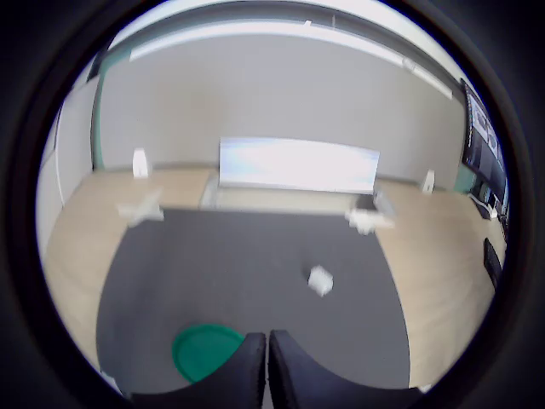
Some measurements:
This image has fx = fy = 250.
please estimate depth for the point at (235, 294)
Measure in mm. about 248 millimetres
Depth of the white terminal near (319, 279) from the viewer? Measure in mm. about 250 millimetres
which one closer to camera, the green lid near (207, 352) or the point at (331, 322)? the green lid near (207, 352)
Estimate the distance between the camera and the point at (351, 147). Measure in mm. about 433 millimetres
Measure the point at (192, 48) to the point at (331, 322), straight line. Measure in mm. about 473 millimetres
Relative to the camera, is the point at (296, 165) nearer than the point at (355, 294)? Yes or no? no
What's the distance between the white terminal near (319, 279) and the green lid near (207, 352)? Measure in mm. about 147 millimetres
Estimate the camera's range to the point at (295, 291). Measure in mm. about 257 millimetres
